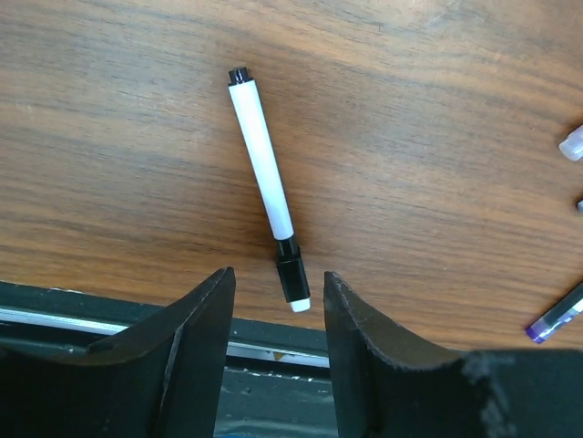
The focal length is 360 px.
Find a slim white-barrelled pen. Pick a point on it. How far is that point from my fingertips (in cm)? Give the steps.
Where the fingertips would meet: at (277, 280), depth ≈ 14.8 cm
Slim white-barrelled pen: at (243, 91), depth ≈ 12.9 cm
Ahead = object depth - fingertip depth = 12.9 - 14.8 = -1.9 cm
Right of the fingertips ≈ -1.1 cm
Down from the fingertips ≈ -7.2 cm
Distance = √(ahead² + right² + down²) = √((-1.9)² + (-1.1)² + (-7.2)²) = 7.5 cm
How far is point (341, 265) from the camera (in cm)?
17.8
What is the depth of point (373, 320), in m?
0.092
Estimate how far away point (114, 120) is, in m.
0.139
